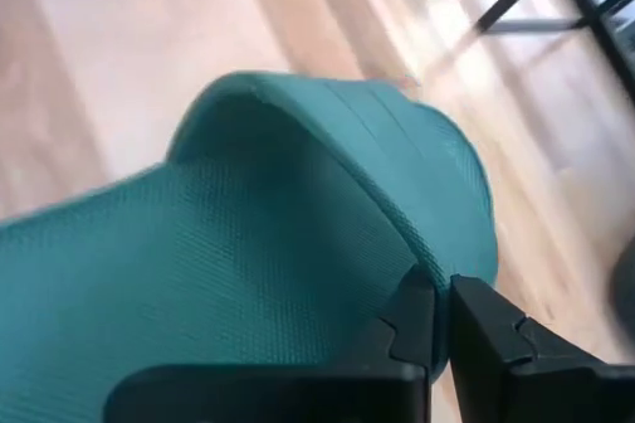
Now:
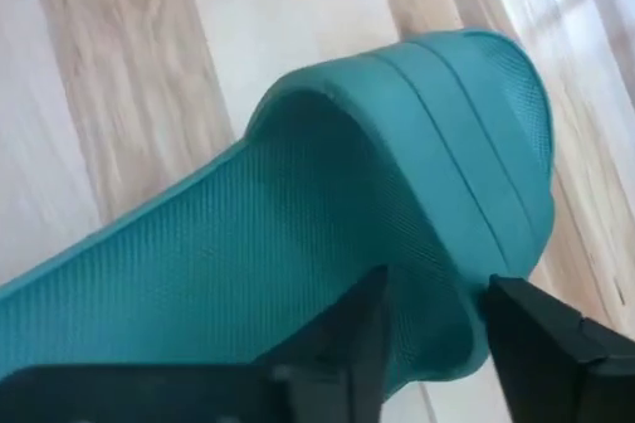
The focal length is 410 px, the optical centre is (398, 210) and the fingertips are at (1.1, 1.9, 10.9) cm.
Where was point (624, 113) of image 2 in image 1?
[525, 142]
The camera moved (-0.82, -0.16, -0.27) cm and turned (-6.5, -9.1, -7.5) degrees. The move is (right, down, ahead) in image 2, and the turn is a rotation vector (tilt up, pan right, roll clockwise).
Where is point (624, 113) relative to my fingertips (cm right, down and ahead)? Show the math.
Same point in image 1: (525, 142)
Lens distortion: small
With the camera's turn undone = (525, 142) rotated by (6.5, 9.1, 7.5) degrees = (617, 110)
Parallax in x = 617 − 624 = -7 px, too small to triangulate
Depth ≈ 27.5 cm
Right of the camera = (x − centre x) × depth ÷ focal length = (624 − 398) × 27.5 ÷ 410 = 15.2 cm
Down from the camera = (y − centre y) × depth ÷ focal length = (113 − 210) × 27.5 ÷ 410 = -6.5 cm
Offset = (right, down, depth) − fingertips = (15.2, -6.5, 27.5) − (1.1, 1.9, 10.9) = (14.1, -8.4, 16.6) cm
Between the fingers? no
